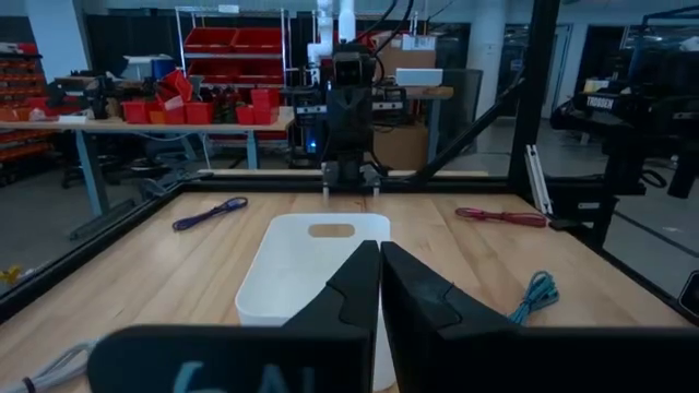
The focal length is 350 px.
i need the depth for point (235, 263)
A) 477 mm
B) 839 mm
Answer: A
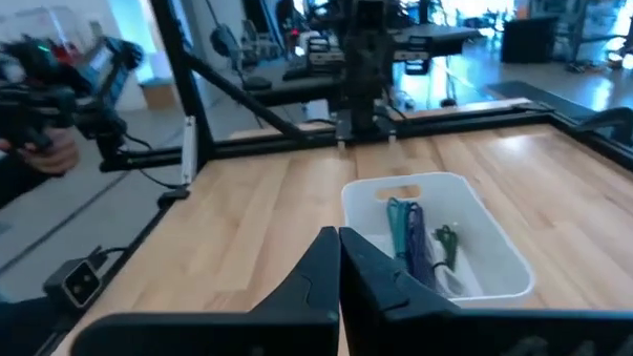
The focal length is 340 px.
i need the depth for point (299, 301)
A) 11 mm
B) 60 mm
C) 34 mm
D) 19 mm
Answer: B
